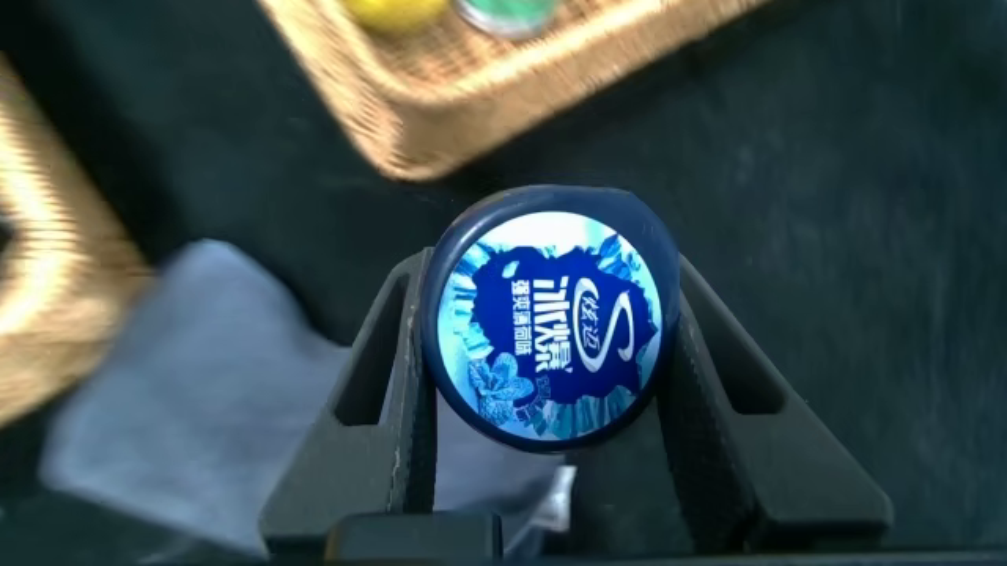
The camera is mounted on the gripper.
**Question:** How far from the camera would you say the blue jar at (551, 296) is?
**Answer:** 89 millimeters

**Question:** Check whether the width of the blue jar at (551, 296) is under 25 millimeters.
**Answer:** no

